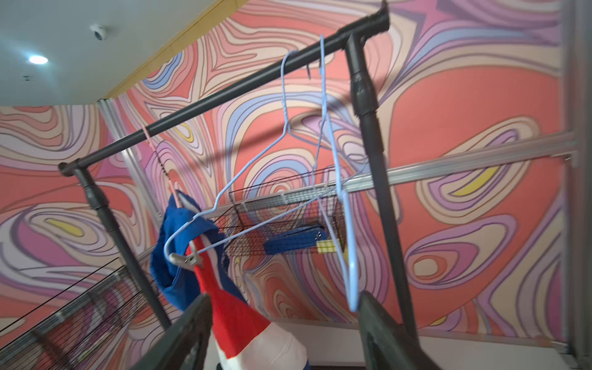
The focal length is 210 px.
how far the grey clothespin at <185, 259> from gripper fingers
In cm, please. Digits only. 20.2
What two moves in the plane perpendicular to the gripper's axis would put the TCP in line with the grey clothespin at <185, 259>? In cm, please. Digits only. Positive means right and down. -12.4, 10.1
